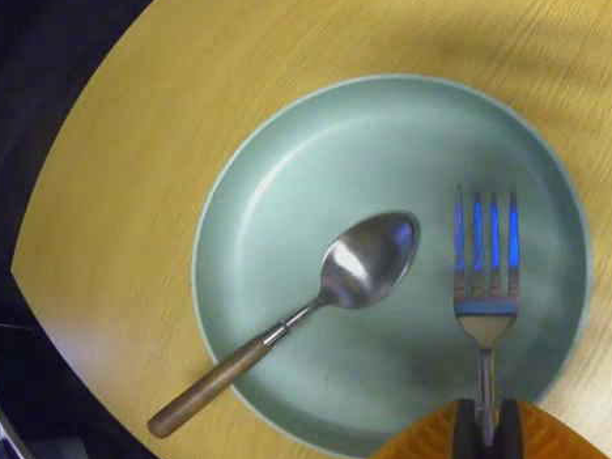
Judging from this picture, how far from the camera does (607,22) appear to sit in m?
0.186

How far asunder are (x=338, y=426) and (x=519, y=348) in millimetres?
101

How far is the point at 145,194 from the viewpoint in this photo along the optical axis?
1.038 feet

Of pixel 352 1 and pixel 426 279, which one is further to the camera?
pixel 352 1

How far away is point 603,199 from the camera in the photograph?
0.166 metres

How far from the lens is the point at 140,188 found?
32.2 centimetres

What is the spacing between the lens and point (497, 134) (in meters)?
0.187

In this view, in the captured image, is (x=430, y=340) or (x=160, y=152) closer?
(x=430, y=340)

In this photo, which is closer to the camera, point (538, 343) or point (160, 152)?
point (538, 343)

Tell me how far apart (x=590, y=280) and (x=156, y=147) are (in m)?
0.316

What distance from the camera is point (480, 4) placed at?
231 millimetres

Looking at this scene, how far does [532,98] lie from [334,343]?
0.593ft

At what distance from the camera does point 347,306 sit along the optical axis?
8.27 inches

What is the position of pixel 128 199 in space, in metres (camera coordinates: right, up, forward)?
(-0.148, 0.027, 0.327)

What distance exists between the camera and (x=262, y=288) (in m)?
0.235

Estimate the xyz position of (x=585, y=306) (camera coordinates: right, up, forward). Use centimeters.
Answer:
(10.9, -3.7, 14.2)

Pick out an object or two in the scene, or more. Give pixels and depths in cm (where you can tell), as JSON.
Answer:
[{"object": "fork", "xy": [485, 256]}, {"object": "pale green plate", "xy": [276, 185], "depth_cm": 24.3}, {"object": "spoon", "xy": [361, 263], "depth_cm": 20.7}]

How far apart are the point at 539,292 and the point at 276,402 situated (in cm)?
14.7
